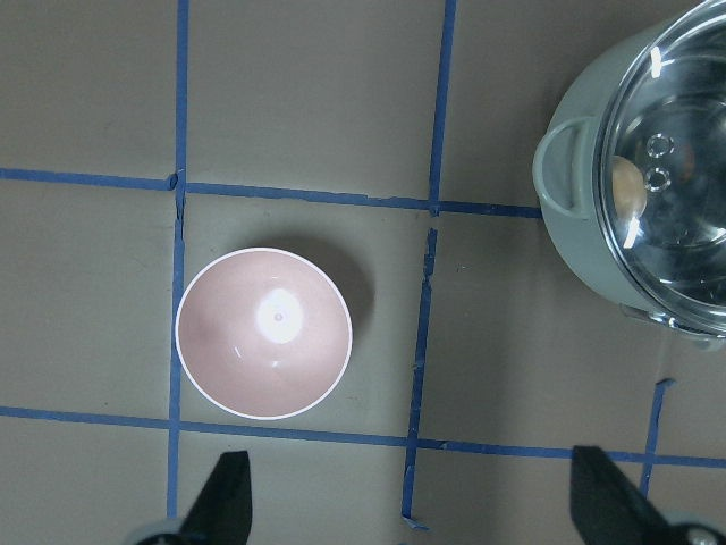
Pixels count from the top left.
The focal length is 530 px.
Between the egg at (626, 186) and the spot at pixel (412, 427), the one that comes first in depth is the egg at (626, 186).
